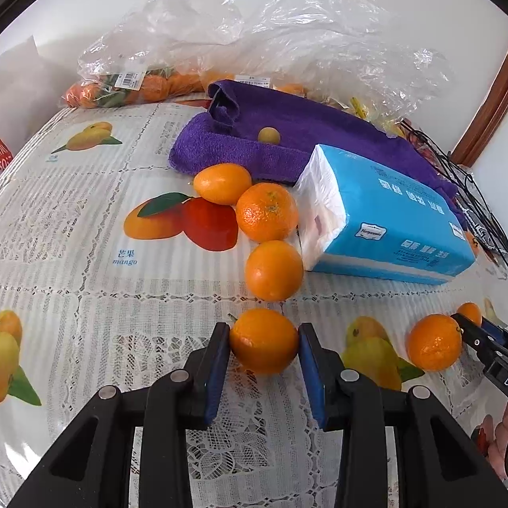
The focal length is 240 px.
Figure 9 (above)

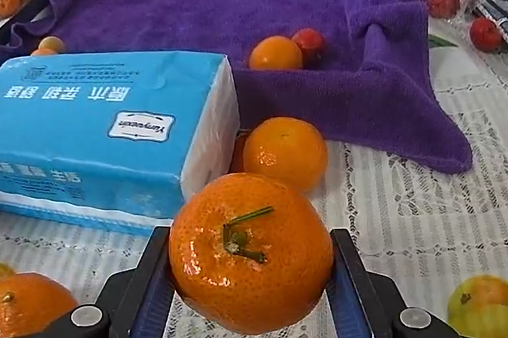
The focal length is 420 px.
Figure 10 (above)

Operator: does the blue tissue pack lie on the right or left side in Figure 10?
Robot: Left
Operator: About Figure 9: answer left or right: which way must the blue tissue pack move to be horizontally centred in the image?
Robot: Left
